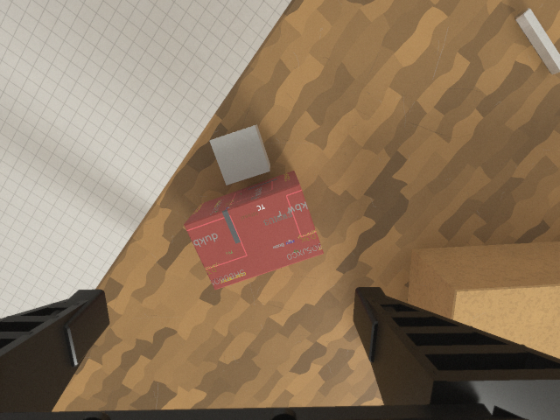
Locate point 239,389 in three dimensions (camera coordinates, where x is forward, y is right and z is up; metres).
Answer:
(0.264, -0.035, -0.153)

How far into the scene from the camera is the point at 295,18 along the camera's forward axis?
0.186 m

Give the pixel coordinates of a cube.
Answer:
[241, 155]

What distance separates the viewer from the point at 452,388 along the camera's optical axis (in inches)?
2.48

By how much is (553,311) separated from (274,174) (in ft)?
0.609

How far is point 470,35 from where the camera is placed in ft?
0.625

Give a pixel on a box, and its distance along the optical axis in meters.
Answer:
[254,231], 0.175 meters

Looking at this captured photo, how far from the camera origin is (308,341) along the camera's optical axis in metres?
0.252

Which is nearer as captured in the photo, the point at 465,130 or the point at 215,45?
the point at 465,130

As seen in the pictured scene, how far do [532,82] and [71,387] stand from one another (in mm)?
410

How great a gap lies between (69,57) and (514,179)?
1.023 metres

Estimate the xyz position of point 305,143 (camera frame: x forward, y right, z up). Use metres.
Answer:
(0.207, 0.017, 0.044)

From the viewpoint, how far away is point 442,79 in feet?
0.647

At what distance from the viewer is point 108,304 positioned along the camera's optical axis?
238 mm

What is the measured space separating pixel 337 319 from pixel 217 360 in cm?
10.4

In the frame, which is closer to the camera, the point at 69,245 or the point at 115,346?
the point at 115,346

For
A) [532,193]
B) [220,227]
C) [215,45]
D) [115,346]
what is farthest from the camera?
[215,45]

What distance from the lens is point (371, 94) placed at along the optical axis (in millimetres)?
199

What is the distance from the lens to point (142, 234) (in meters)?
0.222
